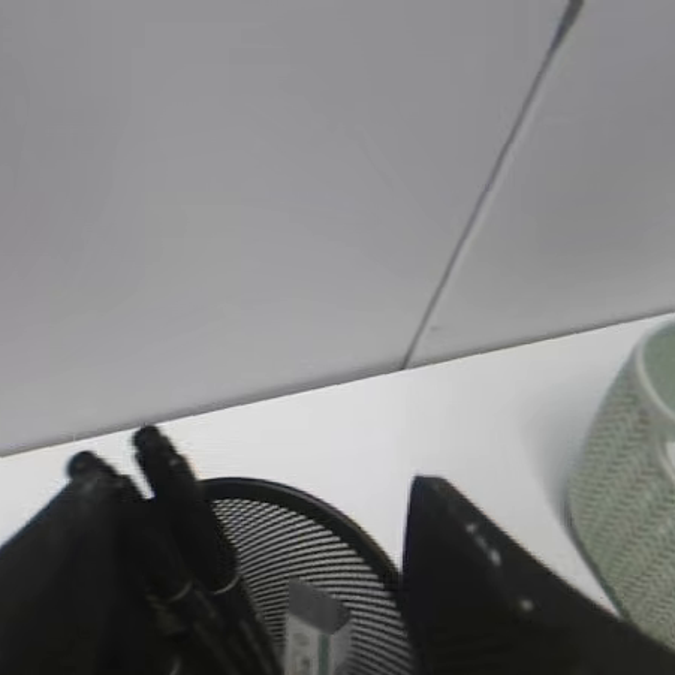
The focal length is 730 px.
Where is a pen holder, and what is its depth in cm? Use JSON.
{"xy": [362, 547], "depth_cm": 18.8}
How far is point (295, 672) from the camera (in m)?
0.174
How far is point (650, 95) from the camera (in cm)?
29.4
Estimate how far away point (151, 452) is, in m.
0.179
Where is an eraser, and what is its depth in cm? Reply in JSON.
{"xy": [315, 660], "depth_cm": 17.3}
